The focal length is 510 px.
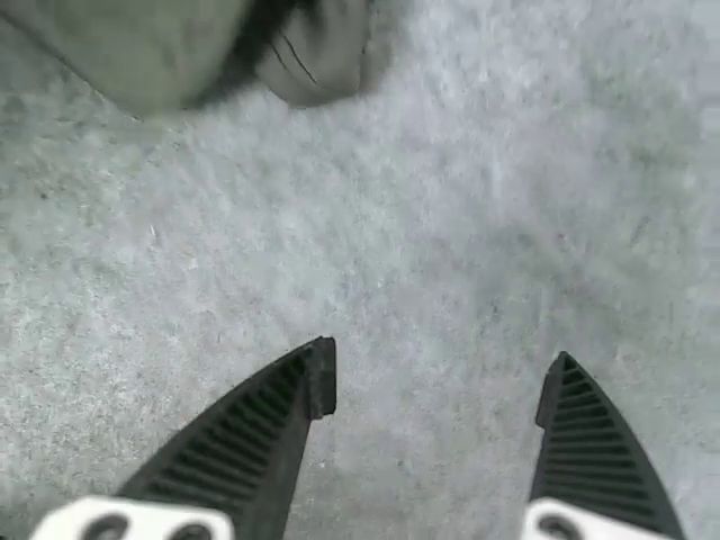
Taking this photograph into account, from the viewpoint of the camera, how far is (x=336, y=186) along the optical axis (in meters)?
0.22

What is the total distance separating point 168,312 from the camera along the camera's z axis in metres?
0.22

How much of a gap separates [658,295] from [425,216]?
0.12 metres

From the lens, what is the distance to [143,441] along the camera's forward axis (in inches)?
8.98

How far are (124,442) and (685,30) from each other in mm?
310

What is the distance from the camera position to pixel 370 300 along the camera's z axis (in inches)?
9.02

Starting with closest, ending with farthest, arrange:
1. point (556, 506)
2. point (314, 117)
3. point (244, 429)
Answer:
point (556, 506)
point (244, 429)
point (314, 117)

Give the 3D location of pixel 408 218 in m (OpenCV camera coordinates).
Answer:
(0.017, -0.023, 0.226)

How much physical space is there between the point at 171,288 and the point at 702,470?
277 mm

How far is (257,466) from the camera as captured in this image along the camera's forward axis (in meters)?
0.09

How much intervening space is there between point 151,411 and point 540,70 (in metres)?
0.23

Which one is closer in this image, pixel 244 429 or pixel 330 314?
pixel 244 429

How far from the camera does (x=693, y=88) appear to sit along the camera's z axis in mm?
229

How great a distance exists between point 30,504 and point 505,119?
0.898ft

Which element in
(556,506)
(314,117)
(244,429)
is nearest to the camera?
(556,506)

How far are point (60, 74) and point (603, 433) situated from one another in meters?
0.23

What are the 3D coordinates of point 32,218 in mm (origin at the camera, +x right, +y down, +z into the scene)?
(-140, -21, 210)

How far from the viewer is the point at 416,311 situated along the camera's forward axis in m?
0.23

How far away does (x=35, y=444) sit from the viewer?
0.22 metres

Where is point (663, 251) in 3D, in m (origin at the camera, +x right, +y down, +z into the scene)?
(0.137, -0.009, 0.240)

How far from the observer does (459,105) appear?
220 mm

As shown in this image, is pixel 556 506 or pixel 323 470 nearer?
pixel 556 506
